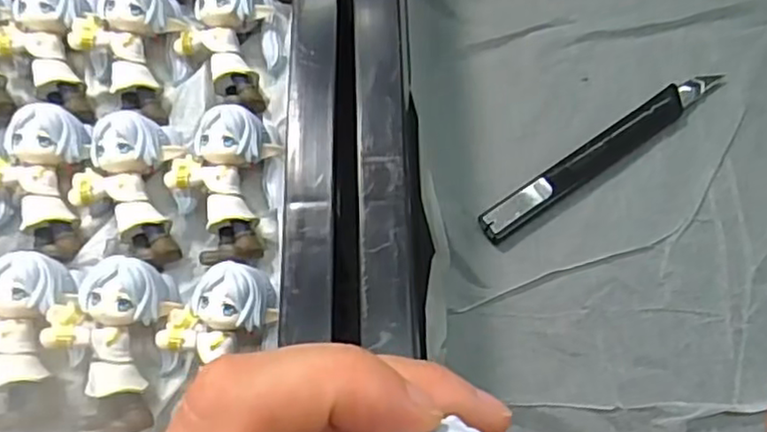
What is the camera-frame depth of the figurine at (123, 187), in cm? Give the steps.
Edges: (135, 111), (152, 264)
True span across the view ≈ 6.2 cm
Span in the image = √((152 − 135)² + (264 − 111)²) = 154 px
Focal length ≈ 670 px
Depth = focal length × true span ÷ span in the image = 670 × 6.2 ÷ 154 = 27.0 cm
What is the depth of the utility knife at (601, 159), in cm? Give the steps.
Edges: (484, 234), (717, 75)
True span across the view ≈ 13.4 cm
Span in the image = √((717 − 484)² + (234 − 75)²) = 282 px
Depth = focal length × true span ÷ span in the image = 670 × 13.4 ÷ 282 = 31.8 cm
